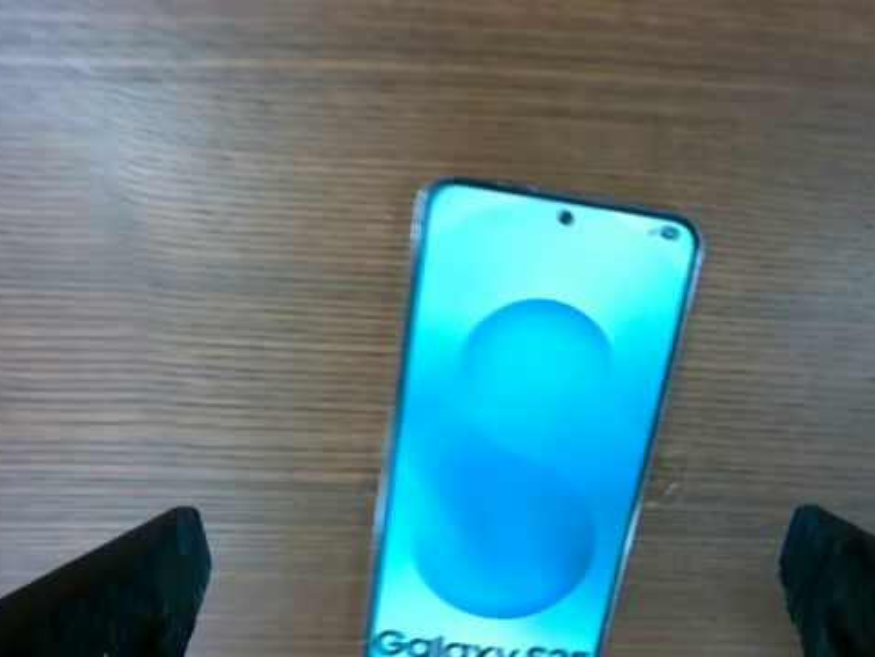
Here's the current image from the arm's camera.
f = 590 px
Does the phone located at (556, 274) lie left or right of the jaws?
right
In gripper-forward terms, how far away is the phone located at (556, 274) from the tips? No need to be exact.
~7 centimetres
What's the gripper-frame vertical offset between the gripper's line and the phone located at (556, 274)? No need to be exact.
up 2 centimetres
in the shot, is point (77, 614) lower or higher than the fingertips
lower
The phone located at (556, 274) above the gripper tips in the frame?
yes
